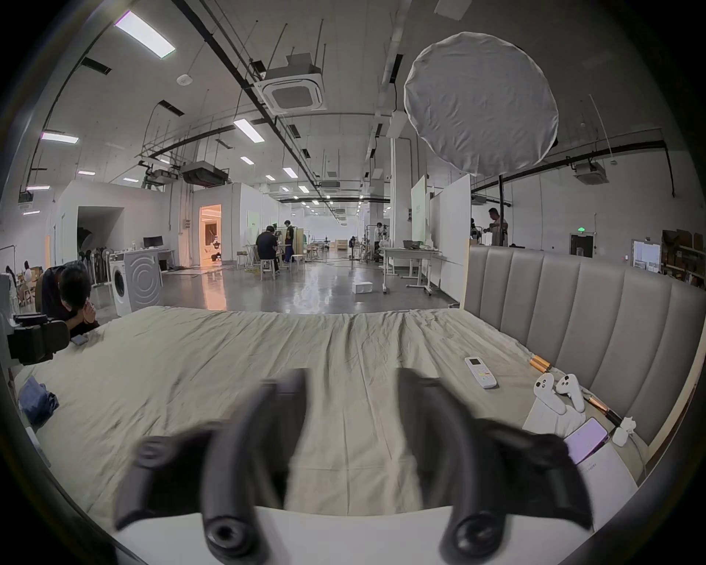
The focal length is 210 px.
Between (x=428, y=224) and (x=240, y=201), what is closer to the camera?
(x=428, y=224)

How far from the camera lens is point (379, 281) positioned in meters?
4.348

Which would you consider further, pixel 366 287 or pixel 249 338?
pixel 366 287

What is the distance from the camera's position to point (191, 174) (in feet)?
15.444

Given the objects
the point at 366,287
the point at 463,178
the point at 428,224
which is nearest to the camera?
the point at 463,178

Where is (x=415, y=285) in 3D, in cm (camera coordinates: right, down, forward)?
(118.2, 5.8, 385.5)

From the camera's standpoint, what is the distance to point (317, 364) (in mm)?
569

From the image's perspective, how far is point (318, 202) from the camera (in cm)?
717.2

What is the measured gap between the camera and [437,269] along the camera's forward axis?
139.19 inches

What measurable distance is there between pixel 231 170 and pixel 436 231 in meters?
7.159

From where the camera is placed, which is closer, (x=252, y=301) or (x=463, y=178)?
(x=463, y=178)

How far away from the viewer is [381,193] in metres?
7.246

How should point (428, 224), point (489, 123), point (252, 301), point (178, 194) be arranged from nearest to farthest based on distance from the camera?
point (489, 123)
point (252, 301)
point (428, 224)
point (178, 194)

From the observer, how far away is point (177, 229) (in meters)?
5.295

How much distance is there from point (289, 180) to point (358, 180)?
8.844 ft

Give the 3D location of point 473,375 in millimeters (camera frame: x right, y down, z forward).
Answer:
(334, 258, 485)

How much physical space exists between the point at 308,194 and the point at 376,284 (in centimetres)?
528.6

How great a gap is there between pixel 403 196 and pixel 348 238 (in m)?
2.587

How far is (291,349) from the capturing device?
0.642 metres

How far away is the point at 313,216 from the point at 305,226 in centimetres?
48.1

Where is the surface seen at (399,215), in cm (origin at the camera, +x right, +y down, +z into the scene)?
(132.1, -193.1, 565.3)

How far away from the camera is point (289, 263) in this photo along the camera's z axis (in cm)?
623.9

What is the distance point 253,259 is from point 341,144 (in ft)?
16.362
